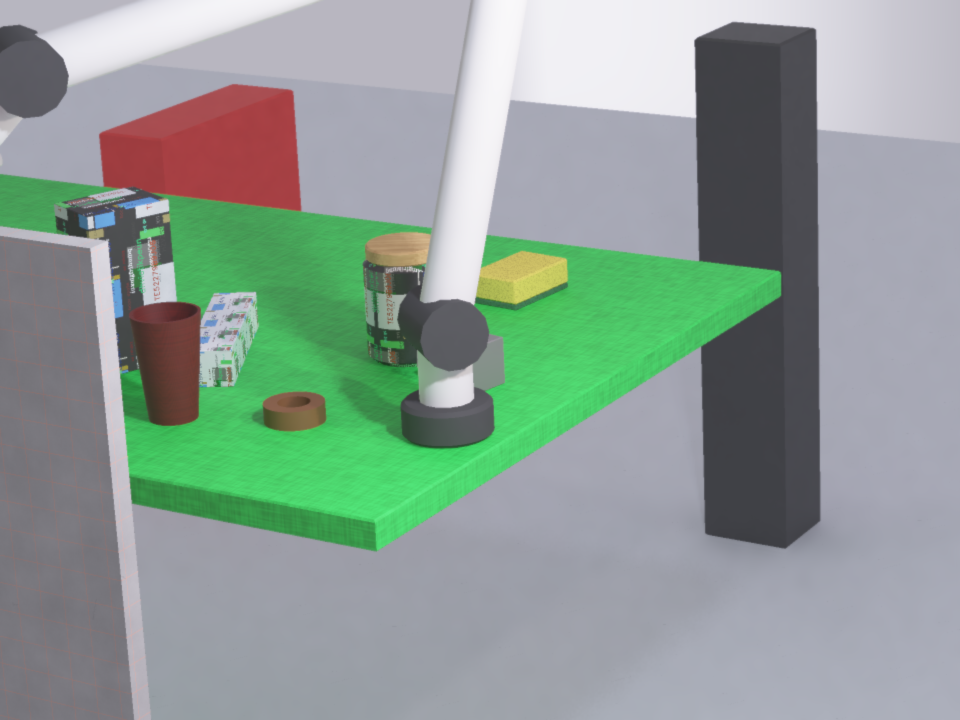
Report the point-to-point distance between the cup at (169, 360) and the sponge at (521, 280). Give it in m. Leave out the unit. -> 0.47
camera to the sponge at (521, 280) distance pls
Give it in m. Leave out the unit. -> 3.00
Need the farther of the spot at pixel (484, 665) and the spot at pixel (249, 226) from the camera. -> spot at pixel (484, 665)
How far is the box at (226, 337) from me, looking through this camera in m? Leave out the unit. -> 2.83
